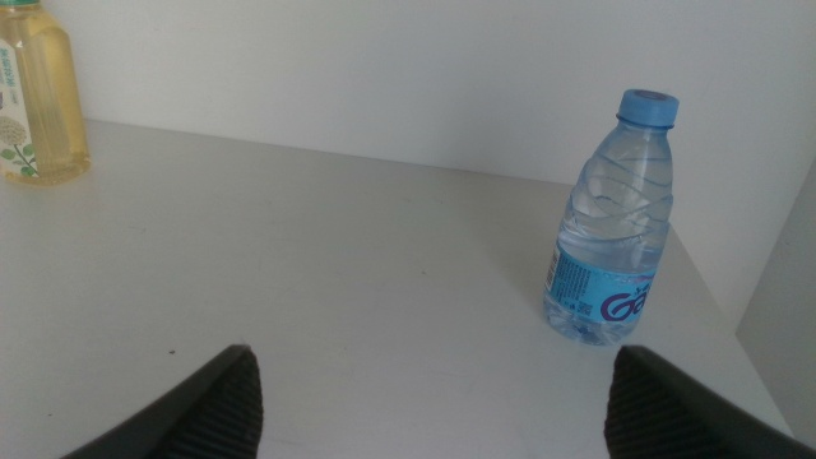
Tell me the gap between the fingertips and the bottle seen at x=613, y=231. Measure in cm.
25.8cm
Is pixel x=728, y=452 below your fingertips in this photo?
yes
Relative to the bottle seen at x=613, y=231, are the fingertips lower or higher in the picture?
lower
